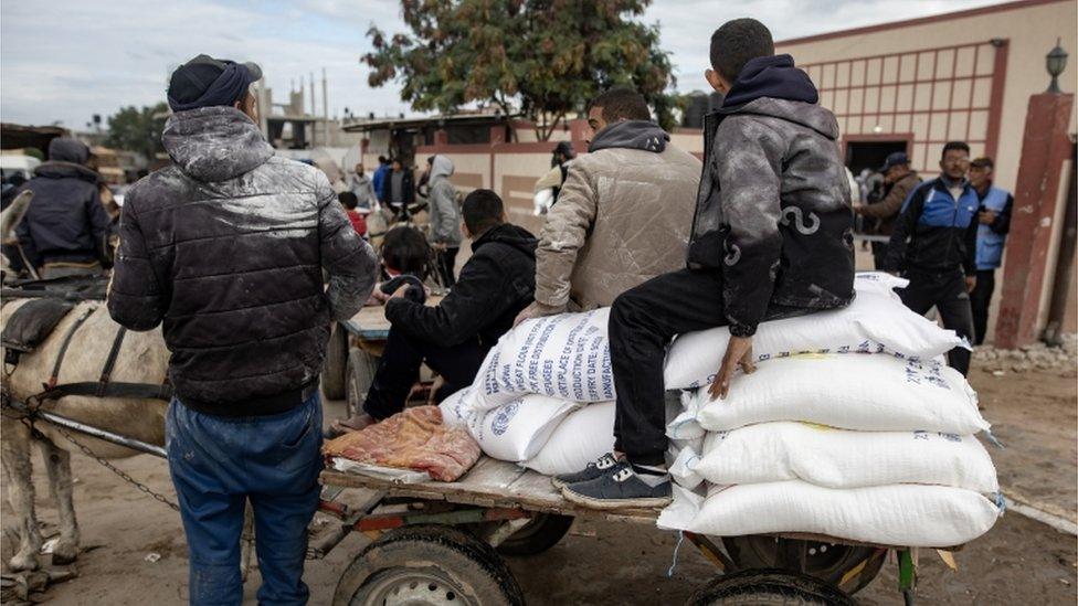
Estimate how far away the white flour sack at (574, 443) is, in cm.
280.7
